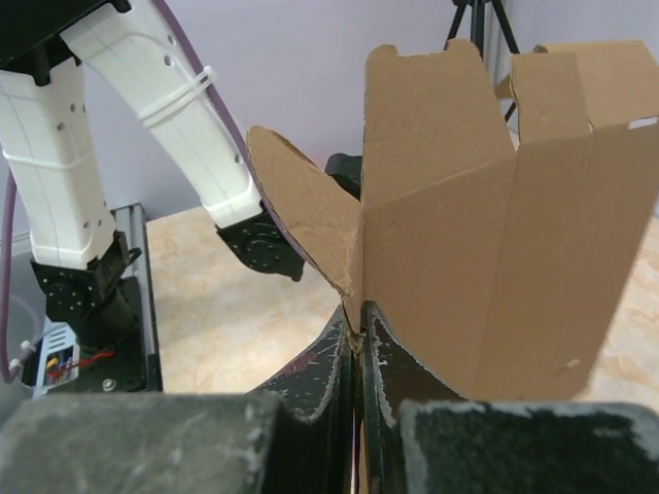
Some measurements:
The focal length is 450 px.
Operator: How far back from the lens is the spot at 211,115?
A: 18.0 centimetres
B: 49.7 centimetres
C: 25.3 centimetres
D: 35.4 centimetres
Robot: D
Operator: I'd like to know the distance between the spot at 578,451 and the spot at 19,398.
A: 62.6 centimetres
B: 32.0 centimetres
Robot: A
Operator: Can you estimate how far the spot at 185,228 is from the spot at 11,298?
A: 24.8 centimetres
B: 51.6 centimetres
Robot: A
Operator: The spot at 94,96 is how far from the camera?
A: 150.1 centimetres
B: 69.3 centimetres
Robot: B
Operator: How far from the camera would you say the spot at 19,398 is?
A: 52.0 centimetres
B: 111.9 centimetres
C: 241.2 centimetres
Robot: A
Operator: Distance from the spot at 22,42 to the spot at 94,96?
A: 42.0 centimetres
B: 62.2 centimetres
Robot: A
Operator: The spot at 11,298 farther than the spot at 22,42 by?
A: 34.5 centimetres
B: 11.4 centimetres
C: 19.9 centimetres
D: 6.6 centimetres
Robot: A
